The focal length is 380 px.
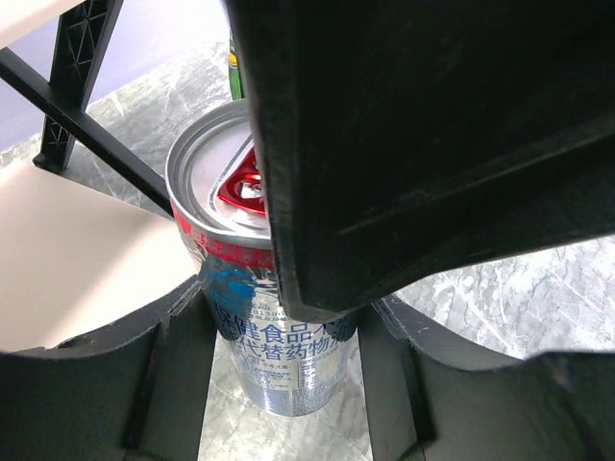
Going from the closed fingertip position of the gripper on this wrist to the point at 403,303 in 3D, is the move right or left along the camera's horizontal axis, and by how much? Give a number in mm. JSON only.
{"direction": "right", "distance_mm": 33}

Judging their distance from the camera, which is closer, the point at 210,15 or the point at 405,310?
the point at 405,310

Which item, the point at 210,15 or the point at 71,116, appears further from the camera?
the point at 210,15

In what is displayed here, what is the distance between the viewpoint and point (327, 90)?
37mm

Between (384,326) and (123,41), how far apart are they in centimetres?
54.7

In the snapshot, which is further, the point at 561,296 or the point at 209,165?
the point at 561,296

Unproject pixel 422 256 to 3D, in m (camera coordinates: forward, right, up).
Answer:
(0.066, 0.020, -0.004)

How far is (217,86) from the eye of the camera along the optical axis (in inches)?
19.34

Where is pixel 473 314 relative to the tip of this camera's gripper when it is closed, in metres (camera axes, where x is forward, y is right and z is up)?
(0.131, 0.131, -0.043)

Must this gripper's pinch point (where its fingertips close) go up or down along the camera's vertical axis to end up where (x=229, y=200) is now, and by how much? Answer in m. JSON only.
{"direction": "up", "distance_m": 0.025}

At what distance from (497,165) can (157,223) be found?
315 mm

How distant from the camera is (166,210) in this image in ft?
1.051

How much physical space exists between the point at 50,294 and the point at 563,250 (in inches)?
16.21

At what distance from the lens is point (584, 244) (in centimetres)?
30.8

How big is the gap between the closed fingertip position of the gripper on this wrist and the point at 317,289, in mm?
82

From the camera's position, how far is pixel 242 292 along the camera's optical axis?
3.57 inches

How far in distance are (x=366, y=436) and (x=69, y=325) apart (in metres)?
0.222

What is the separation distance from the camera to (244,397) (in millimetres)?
256

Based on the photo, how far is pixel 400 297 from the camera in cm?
29.3

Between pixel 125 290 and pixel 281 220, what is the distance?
0.272 metres

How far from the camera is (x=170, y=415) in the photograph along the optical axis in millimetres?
87

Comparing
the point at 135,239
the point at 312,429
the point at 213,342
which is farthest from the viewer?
the point at 135,239

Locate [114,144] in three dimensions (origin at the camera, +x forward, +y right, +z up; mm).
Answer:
(290, -149, 69)

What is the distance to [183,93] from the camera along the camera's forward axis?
0.488 metres

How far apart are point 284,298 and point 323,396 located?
10.1 centimetres

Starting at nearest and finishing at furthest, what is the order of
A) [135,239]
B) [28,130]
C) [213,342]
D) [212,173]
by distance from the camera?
[212,173]
[213,342]
[135,239]
[28,130]

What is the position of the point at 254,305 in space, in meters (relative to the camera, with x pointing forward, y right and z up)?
(0.095, -0.013, -0.018)
